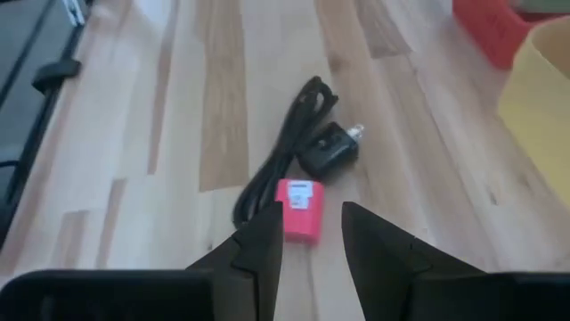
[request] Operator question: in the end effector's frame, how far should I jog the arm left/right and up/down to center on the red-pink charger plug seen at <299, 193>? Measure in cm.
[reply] It's 0.2 cm left and 3.5 cm down.
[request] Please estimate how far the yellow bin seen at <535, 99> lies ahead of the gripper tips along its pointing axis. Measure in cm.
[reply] I'd say 10.2 cm.
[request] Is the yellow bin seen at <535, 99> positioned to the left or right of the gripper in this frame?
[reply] Right!
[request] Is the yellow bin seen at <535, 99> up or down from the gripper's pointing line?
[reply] It's up in the gripper's frame.
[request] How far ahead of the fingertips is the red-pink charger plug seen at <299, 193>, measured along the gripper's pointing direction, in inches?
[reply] About 3.3 in along the axis.
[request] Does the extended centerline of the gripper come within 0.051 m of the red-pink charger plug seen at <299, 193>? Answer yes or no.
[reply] Yes
